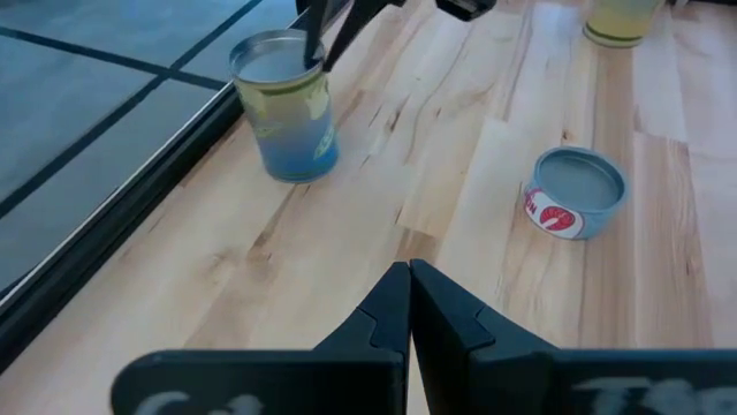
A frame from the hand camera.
### What depth does the camera see the grey-topped can seen at (577,188) at?
A. 57.4 centimeters
B. 13.0 centimeters
C. 27.3 centimeters
C.

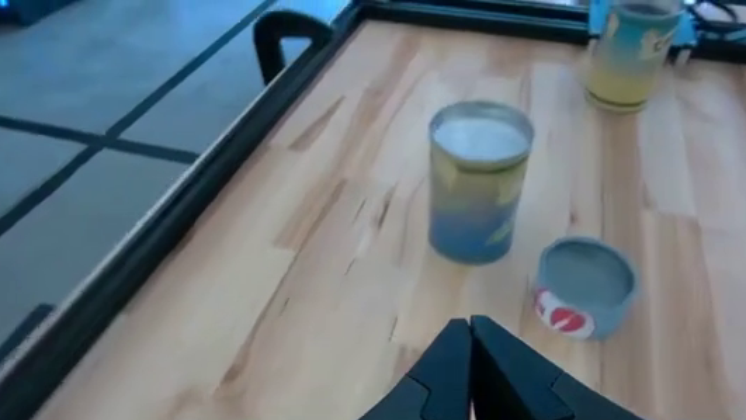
### What depth does the camera see the grey-topped can seen at (586,280) at?
A. 30.6 centimeters
B. 44.1 centimeters
C. 91.4 centimeters
D. 63.5 centimeters
A.

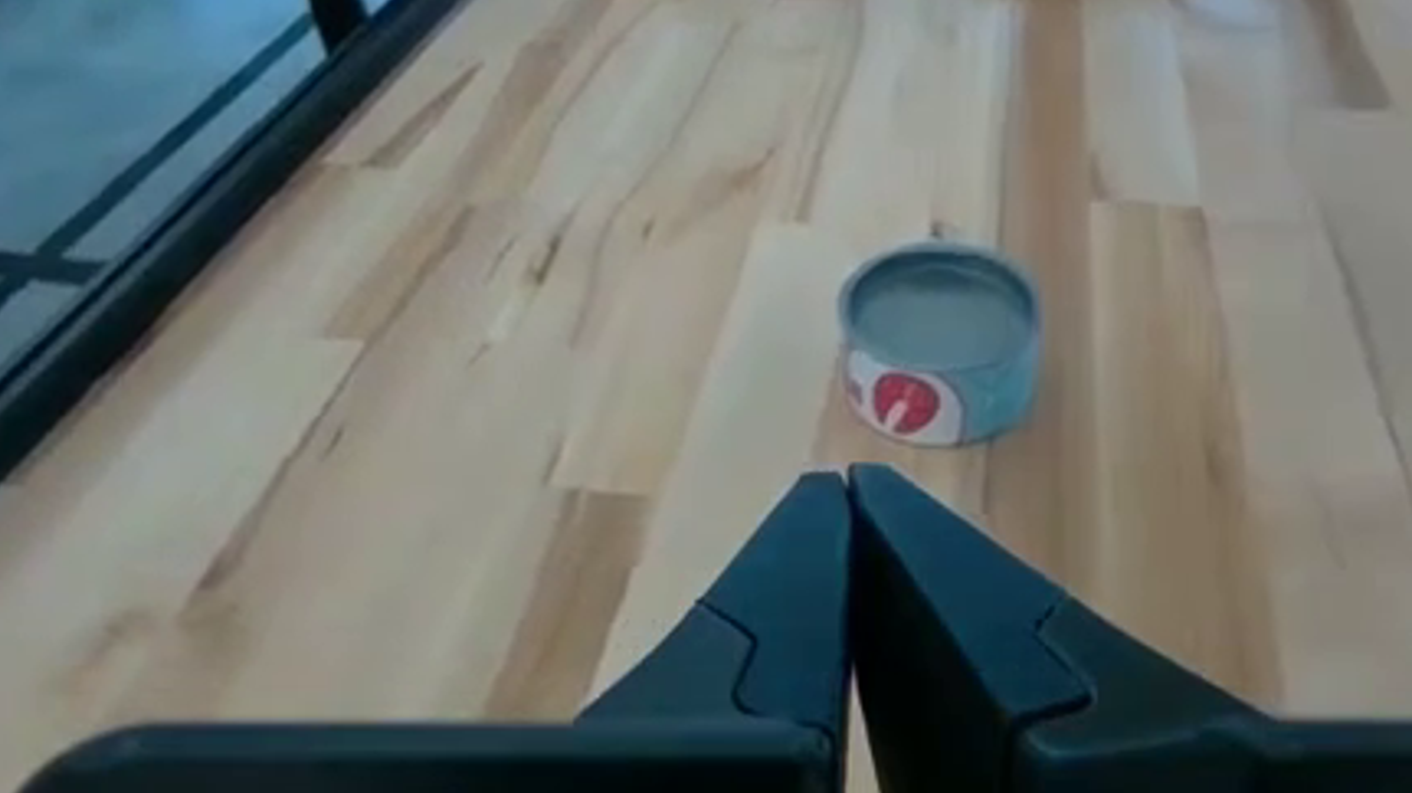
### What depth does the camera see the can seen at (938,303) at?
A. 35.1 centimeters
B. 19.6 centimeters
A.

